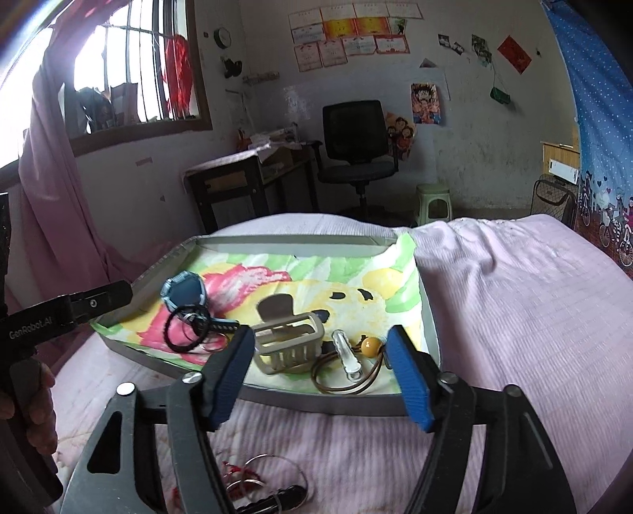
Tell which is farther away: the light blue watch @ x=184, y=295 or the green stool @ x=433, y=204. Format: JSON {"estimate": "green stool"}
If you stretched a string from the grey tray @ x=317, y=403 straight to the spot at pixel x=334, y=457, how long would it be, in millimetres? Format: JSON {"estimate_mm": 41}
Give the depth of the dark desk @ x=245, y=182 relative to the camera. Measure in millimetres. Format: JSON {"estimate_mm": 969}
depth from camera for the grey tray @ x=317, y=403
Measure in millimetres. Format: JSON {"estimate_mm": 145}
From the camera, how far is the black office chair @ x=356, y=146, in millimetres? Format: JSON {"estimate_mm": 1607}
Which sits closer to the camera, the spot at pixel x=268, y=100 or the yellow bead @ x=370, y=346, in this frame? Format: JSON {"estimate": "yellow bead @ x=370, y=346"}
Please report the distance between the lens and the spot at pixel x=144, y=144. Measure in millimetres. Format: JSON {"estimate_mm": 725}
